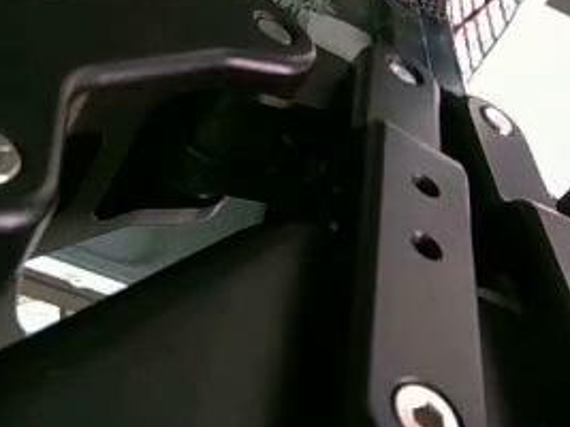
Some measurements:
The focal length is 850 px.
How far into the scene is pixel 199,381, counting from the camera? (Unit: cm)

7.3

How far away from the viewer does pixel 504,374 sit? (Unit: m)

0.092

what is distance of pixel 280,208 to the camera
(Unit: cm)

12.0

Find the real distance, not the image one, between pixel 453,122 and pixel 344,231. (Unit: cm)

4.4

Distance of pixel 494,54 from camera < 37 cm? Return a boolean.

true

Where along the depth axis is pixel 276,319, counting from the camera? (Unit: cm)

8.3

